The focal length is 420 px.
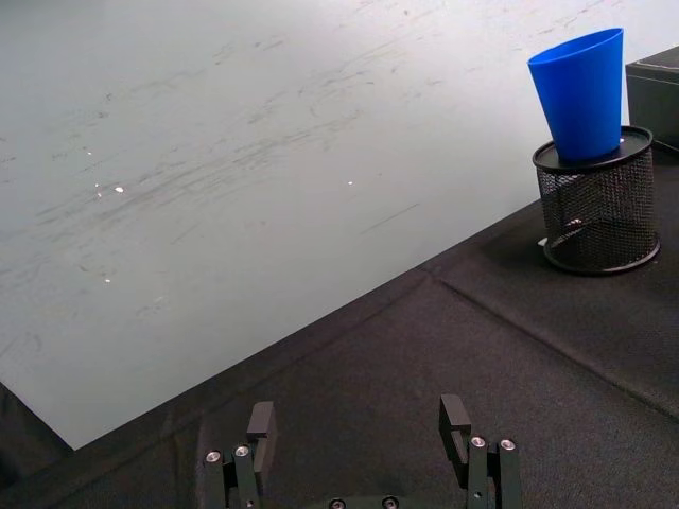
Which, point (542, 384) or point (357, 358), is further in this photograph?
point (357, 358)

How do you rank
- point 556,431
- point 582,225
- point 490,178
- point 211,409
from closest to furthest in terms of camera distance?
point 556,431 → point 582,225 → point 211,409 → point 490,178

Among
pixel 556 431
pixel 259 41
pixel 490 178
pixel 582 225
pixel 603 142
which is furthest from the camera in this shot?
pixel 490 178

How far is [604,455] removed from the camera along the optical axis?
0.224 metres

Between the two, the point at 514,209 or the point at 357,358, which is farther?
the point at 514,209

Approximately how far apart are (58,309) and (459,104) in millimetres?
726

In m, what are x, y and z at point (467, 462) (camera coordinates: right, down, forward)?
(0.044, 0.074, 0.144)

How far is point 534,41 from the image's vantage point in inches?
28.50

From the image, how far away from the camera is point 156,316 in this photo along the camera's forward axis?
2.230 feet

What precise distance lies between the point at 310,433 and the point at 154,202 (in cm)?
45.2

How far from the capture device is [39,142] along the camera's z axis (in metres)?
0.557

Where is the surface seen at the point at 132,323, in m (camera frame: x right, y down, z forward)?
(-0.338, 0.123, 0.671)

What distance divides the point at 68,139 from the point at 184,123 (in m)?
0.153

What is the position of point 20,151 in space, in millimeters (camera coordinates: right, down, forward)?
(-429, -130, 554)

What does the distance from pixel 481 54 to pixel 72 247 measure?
71.7cm

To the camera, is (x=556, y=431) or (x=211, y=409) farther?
(x=211, y=409)

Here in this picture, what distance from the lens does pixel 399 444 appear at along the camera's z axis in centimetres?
27.8

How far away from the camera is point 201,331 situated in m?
0.711

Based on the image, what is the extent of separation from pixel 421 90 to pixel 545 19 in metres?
0.261

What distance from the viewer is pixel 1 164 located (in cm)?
55.2

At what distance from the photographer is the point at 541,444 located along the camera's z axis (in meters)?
0.242

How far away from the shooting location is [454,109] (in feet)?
2.363

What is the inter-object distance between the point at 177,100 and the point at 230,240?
222 mm
